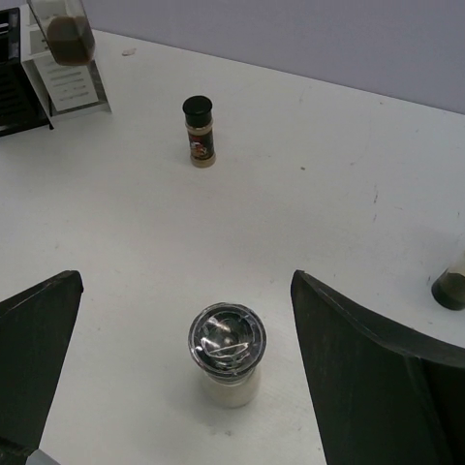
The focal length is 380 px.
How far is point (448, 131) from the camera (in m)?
0.589
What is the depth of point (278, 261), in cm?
48.8
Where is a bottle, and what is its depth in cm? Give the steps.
Pixel: (61, 18)
Edge pixels: (46, 37), (87, 18)
Apparent size = sqrt((87 - 46)^2 + (37 - 18)^2) = 45 px
Real size ≈ 6.3 cm
Distance = focal length * real size / apparent size = 380 * 6.3 / 45 = 53.2 cm
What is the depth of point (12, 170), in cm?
62.7
